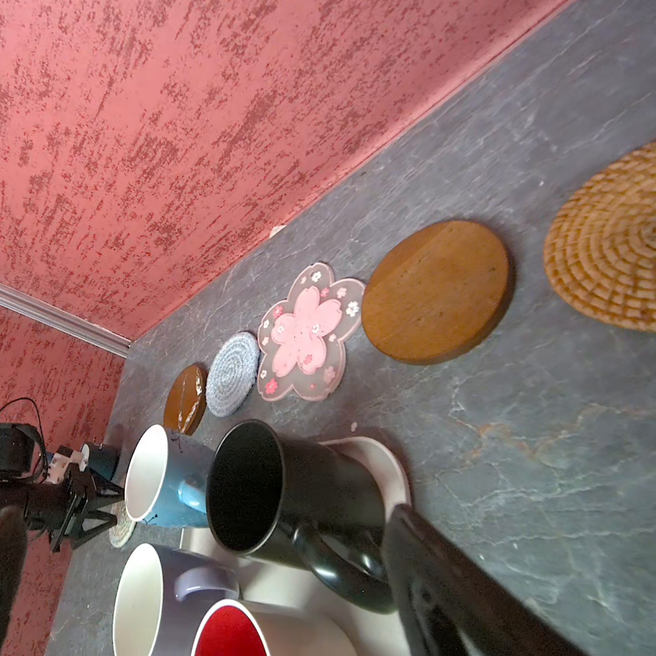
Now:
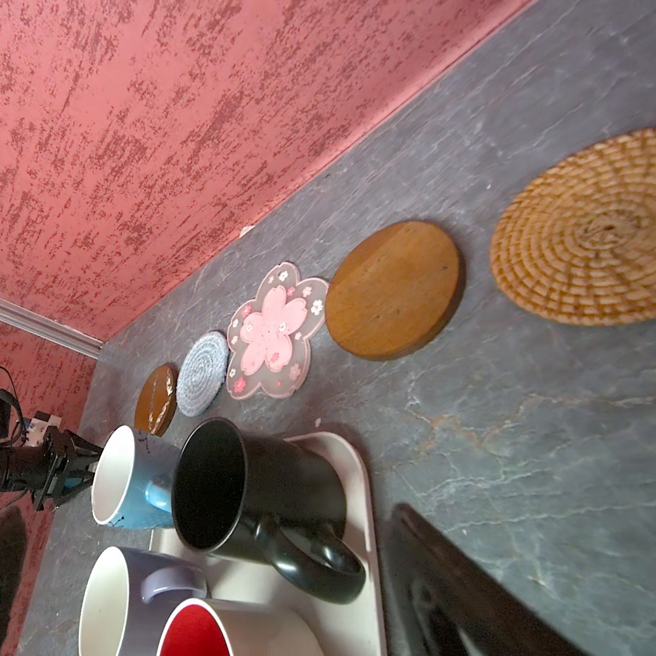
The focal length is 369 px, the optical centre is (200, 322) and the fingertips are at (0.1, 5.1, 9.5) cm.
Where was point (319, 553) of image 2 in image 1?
[357, 560]
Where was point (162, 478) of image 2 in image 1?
[194, 478]
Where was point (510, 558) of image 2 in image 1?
[567, 576]
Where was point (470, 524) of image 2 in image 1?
[521, 538]
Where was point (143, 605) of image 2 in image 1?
[176, 603]
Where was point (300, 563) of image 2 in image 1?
[340, 569]
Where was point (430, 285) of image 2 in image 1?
[476, 286]
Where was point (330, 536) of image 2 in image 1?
[369, 544]
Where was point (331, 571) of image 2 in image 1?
[370, 579]
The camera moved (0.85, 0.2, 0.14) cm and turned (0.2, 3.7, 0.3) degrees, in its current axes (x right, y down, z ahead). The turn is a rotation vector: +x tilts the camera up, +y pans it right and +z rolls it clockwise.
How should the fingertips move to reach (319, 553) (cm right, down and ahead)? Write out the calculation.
In image 1: (357, 560)
Lens distortion: small
Without the rotation = (357, 560) rotated by (-0.2, -3.7, -0.3) degrees = (331, 555)
Disparity in x = 331 - 319 = 12 px
Pixels from centre = 331 - 200 = 131 px
Depth = (focal length × move right - pixels from centre × move ahead) / disparity = (369 × 0.85 - 131 × 0.14) / 12 = (313.65 - 18.34) / 12 = 295.31 / 12 = 24.6 cm
Right of the camera ≈ 8.0 cm
Down from the camera ≈ 14.4 cm
Offset = (right, down, depth) - fingertips = (8.0, 14.4, 24.6) - (0.1, 5.1, 9.5) = (7.9, 9.3, 15.1) cm
Between the fingers? no
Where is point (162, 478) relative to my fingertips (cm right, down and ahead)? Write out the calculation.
In image 1: (194, 478)
Lens distortion: small
Without the rotation = (194, 478) rotated by (-0.2, -3.7, -0.3) degrees = (171, 480)
Disparity in x = 171 - 162 = 9 px, too small to triangulate
Depth ≈ 32.7 cm
Right of the camera ≈ -3.3 cm
Down from the camera ≈ 13.0 cm
Offset = (right, down, depth) - fingertips = (-3.3, 13.0, 32.7) - (0.1, 5.1, 9.5) = (-3.4, 7.9, 23.2) cm
Between the fingers? no
